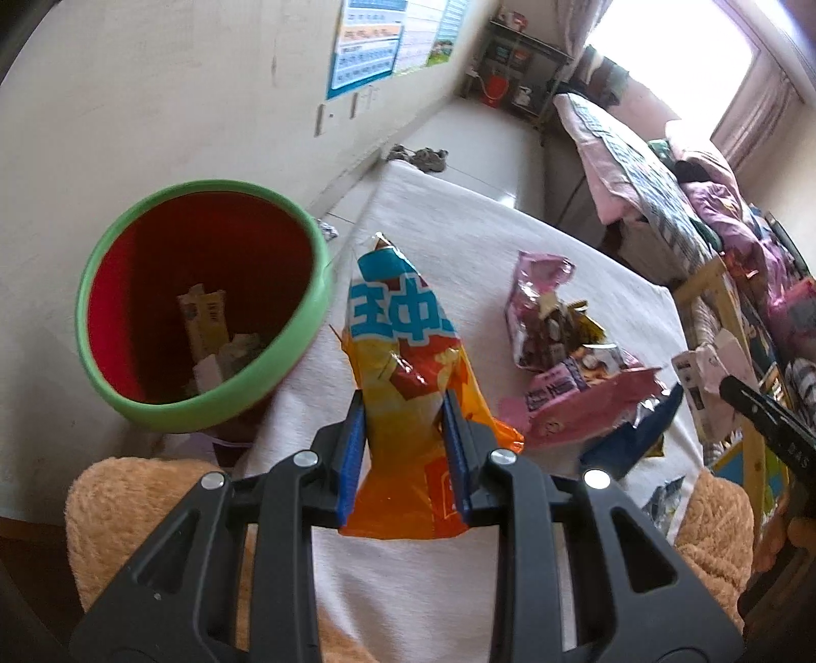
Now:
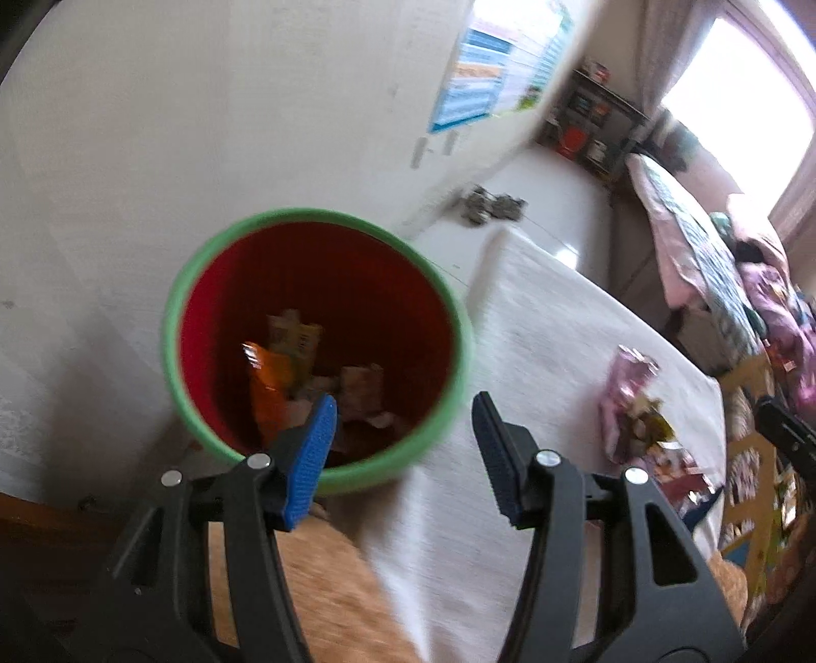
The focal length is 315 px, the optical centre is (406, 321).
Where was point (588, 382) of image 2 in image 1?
[488, 291]
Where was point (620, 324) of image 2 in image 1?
[529, 234]
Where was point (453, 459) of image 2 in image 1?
[326, 383]
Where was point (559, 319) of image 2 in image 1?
[448, 235]
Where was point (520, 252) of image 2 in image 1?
[401, 181]
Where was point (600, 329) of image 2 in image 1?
[501, 240]
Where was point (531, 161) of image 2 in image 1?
[455, 115]
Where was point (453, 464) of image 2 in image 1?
[326, 388]
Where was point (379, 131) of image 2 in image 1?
[268, 105]
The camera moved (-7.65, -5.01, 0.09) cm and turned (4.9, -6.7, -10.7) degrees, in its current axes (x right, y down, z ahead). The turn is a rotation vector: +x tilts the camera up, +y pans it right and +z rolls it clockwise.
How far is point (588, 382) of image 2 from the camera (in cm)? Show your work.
Match in image 1: (488, 291)
Lens distortion: too large to triangulate
Depth ≈ 29.3 cm
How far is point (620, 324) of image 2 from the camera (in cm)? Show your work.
Match in image 1: (529, 234)
Lens distortion: too large to triangulate
Depth ≈ 35.9 cm
